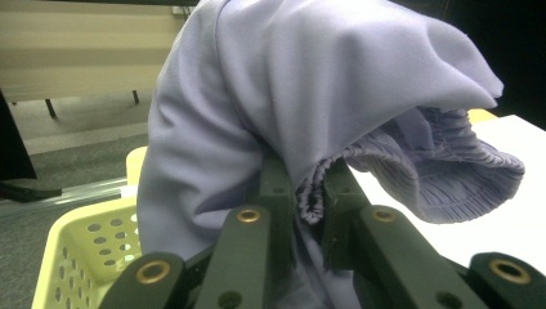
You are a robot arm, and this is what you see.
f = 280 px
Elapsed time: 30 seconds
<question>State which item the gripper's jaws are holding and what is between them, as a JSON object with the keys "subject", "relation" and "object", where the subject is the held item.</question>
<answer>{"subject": "lavender fabric", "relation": "between", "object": "gripper jaws"}</answer>
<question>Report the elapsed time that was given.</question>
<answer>The elapsed time given is 30 seconds.</answer>
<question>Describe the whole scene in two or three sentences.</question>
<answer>A dark gripper with brass-coloured round fittings holds a piece of lavender fabric with a gathered, elastic-looking edge. A yellow-green basket with holes in it is on the left, and a white surface is on the right. Grey flooring and a pale beige surface can be seen in the background.</answer>
<question>Along the viewing direction, how far away is the lavender garment at (309, 97)?</question>
<answer>3.1 inches</answer>
